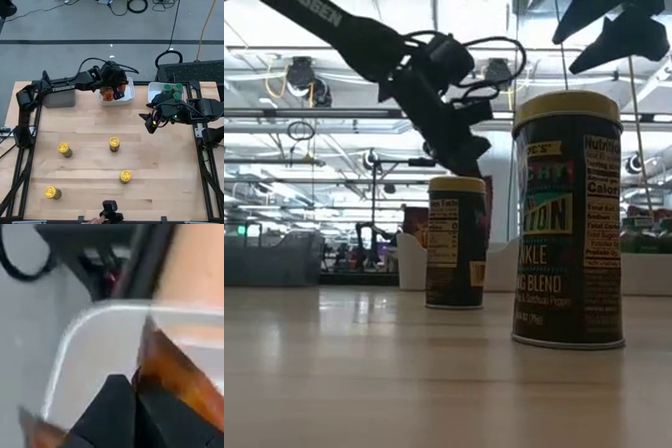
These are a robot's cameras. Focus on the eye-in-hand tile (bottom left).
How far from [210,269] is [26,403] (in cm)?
105.9

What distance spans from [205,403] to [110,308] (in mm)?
110

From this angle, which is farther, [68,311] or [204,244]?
[68,311]

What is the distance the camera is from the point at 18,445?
4.055 feet

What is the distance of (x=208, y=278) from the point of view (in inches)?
11.58

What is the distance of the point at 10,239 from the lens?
1482 millimetres

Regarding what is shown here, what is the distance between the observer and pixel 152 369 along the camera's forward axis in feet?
0.352

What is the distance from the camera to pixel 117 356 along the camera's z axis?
0.814 ft

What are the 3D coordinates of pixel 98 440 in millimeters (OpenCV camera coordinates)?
(-2, 17, 71)

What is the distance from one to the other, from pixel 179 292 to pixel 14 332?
1.148 m

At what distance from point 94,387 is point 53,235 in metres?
0.555

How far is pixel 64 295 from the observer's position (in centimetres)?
136.7

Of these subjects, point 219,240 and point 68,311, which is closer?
point 219,240

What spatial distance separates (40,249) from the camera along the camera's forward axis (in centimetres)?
141.9

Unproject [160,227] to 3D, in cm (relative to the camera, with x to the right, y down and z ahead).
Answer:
(3.3, -7.4, 30.1)

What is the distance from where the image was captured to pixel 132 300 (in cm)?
28.4

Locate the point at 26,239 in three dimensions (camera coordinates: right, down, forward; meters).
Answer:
(-0.288, -0.323, 1.455)

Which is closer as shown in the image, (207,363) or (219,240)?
(207,363)

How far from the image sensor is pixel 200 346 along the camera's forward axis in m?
0.235

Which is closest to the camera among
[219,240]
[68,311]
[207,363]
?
[207,363]

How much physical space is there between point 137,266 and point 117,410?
0.721 ft

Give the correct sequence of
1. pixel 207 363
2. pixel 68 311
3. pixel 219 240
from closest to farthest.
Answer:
pixel 207 363 → pixel 219 240 → pixel 68 311

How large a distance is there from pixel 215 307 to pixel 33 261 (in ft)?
3.905
